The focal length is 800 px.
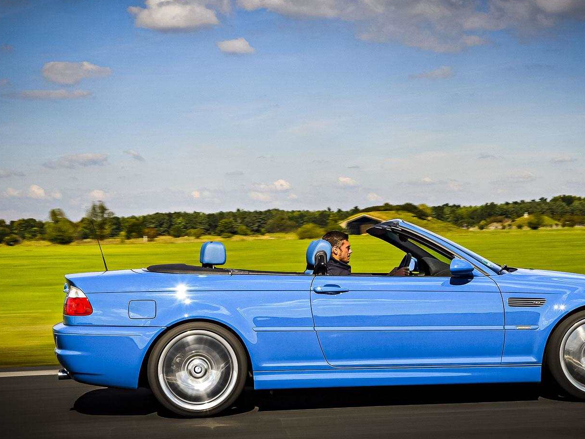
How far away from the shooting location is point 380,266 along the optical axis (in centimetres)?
3916

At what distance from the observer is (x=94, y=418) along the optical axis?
607 cm

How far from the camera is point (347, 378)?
5.90 metres

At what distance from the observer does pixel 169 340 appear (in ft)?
19.5

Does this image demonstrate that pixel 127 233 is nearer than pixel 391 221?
No

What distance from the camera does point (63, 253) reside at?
80.6 m

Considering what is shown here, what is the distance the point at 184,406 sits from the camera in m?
5.95

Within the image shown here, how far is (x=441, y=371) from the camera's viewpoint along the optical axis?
5.93 metres

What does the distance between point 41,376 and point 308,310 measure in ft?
11.1

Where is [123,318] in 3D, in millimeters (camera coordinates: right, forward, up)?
(-1245, 5950, -731)

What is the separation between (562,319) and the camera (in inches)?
239

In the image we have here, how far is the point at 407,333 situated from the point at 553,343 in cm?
115

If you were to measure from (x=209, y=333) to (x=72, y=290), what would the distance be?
1080 mm

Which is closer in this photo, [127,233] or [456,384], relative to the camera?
[456,384]

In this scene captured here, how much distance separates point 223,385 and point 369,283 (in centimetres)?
134

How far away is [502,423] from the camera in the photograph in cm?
543

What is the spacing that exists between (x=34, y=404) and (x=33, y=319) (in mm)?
11195

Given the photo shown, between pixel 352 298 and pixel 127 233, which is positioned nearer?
pixel 352 298

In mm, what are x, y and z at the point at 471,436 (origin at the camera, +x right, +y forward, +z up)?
(1162, 5114, -1413)

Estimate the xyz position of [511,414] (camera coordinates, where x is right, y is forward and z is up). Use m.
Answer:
(1.59, 5.70, -1.41)

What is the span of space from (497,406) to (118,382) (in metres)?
2.85
